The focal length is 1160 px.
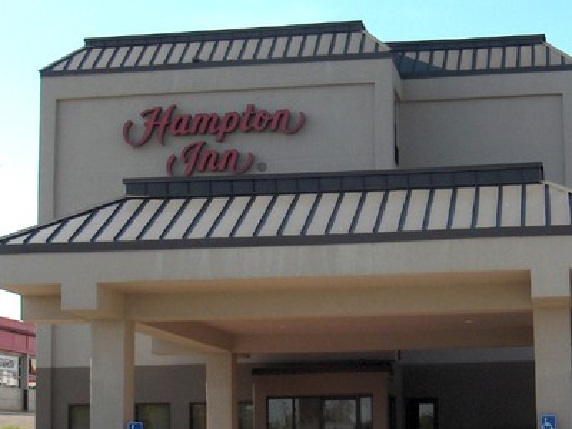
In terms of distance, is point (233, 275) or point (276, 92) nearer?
point (233, 275)

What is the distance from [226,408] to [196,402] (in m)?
4.23

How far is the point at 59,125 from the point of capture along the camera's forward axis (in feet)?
121

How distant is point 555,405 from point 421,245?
4.26m

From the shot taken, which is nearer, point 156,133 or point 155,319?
point 155,319

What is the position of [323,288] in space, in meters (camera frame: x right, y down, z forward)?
(0.80, 1.56, 24.62)

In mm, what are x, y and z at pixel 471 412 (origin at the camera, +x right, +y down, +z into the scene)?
(5611, 6015, 34780)

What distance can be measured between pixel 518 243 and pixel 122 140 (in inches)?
672

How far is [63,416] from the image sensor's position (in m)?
36.0

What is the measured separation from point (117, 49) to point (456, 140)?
36.9 ft

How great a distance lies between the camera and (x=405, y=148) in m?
36.3

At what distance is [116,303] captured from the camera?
2504 centimetres

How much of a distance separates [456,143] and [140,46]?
10.5 m

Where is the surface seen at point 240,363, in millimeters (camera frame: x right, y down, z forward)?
(-1336, 4440, 34663)

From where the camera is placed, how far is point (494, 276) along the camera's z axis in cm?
2307

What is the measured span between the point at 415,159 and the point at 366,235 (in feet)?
45.1

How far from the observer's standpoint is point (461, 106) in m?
36.1

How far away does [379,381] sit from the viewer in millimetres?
32456

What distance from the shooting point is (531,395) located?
3445cm

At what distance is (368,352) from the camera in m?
33.2

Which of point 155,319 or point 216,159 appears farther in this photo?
point 216,159
